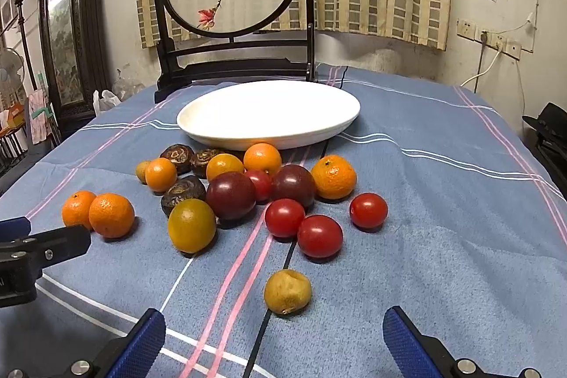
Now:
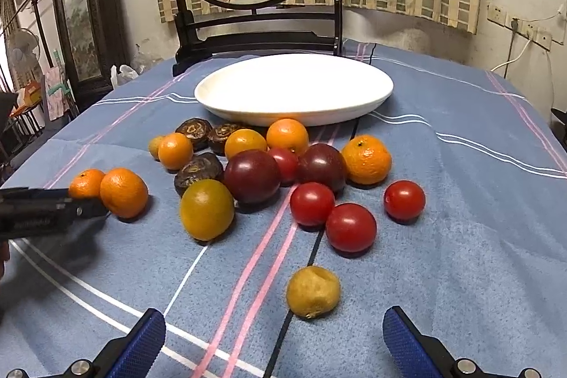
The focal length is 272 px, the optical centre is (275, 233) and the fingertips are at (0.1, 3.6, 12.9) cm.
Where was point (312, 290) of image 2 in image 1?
[285, 288]
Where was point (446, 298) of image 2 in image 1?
[410, 293]
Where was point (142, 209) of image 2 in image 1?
[130, 229]
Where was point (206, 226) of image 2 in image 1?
[192, 240]
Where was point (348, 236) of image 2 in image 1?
[317, 243]
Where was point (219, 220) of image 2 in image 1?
[203, 234]
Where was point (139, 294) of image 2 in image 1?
[132, 303]
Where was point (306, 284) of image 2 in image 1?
[280, 284]
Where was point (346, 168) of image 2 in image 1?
[315, 185]
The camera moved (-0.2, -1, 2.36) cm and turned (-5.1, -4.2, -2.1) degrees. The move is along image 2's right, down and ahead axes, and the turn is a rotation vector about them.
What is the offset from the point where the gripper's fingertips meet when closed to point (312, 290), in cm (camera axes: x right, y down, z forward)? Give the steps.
Match in image 1: (285, 288)
Lens distortion: small
Corrected for the turn = (285, 288) rotated by (5.1, 4.2, 2.1) degrees = (303, 264)
Shift in y = 264 - 290 = -26 px
Pixels from centre = 264 - 233 = 31 px
Depth = (focal length · move down - pixels from centre · move ahead) / shift = (272 · (-1) - 31 · 2.36) / (-26) = (-272 - 73.16) / (-26) = -345.16 / (-26) = 13.3 cm
Right of the camera = (x - centre x) · depth / focal length = (312 - 275) · 13.3 / 272 = 1.8 cm
Down from the camera = (y - centre y) · depth / focal length = (290 - 233) · 13.3 / 272 = 2.8 cm
From the fingertips = (right, down, depth) - fingertips = (1.8, 2.8, 13.3) - (0.1, 3.6, 12.9) = (1.7, -0.8, 0.4) cm
Between the fingers? maybe
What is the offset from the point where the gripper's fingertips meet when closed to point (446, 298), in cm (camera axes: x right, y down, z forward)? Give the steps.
Match in image 1: (410, 293)
Lens distortion: too large to triangulate
Depth ≈ 14.2 cm
Right of the camera ≈ 10.7 cm
Down from the camera ≈ 4.0 cm
From the fingertips = (right, down, depth) - fingertips = (10.7, 4.0, 14.2) - (0.1, 3.6, 12.9) = (10.6, 0.4, 1.3) cm
Between the fingers? no
